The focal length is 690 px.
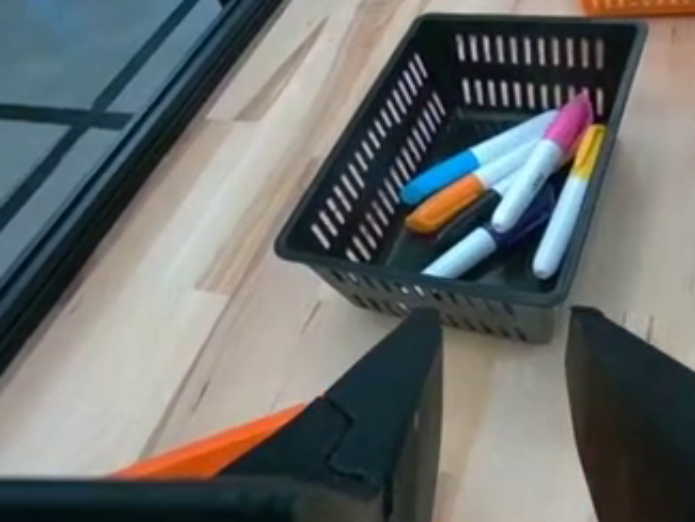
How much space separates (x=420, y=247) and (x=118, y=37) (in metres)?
2.418

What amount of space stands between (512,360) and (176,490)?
0.788ft

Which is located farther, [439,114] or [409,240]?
[439,114]

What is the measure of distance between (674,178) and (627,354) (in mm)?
239

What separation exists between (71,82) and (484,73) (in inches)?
89.65

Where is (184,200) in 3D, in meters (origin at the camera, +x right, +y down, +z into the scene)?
(-0.086, -0.033, 0.390)

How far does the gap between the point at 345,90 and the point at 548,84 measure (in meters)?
0.131

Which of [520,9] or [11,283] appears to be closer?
[11,283]

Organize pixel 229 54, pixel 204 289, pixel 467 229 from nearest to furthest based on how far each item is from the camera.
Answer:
pixel 467 229 < pixel 204 289 < pixel 229 54

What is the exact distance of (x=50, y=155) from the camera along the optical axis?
2.097 meters

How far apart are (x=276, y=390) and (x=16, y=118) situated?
2.295 meters

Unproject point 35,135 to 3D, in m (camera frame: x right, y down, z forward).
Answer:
(-0.922, -0.378, 2.193)

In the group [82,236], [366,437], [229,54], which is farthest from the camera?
[229,54]

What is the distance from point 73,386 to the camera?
33.0cm

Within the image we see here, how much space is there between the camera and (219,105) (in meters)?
0.436

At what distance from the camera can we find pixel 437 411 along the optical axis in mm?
89

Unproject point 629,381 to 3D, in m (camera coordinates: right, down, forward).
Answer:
(0.032, 0.014, 0.077)

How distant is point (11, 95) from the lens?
7.888ft

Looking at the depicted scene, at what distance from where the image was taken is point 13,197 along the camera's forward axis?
79.18 inches

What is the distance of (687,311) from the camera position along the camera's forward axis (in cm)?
25.2

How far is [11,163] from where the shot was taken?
83.59 inches

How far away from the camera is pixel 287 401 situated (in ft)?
0.946

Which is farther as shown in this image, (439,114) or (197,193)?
(197,193)
